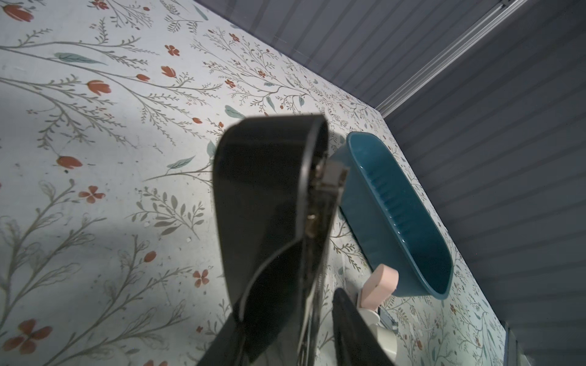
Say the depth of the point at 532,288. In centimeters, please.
Depth: 53.6 centimeters.
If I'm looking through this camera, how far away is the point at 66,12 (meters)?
Close to 0.191 meters.
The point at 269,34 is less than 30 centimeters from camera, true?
no
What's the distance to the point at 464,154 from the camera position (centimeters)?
The point at 464,154 sits about 65.2 centimeters away.
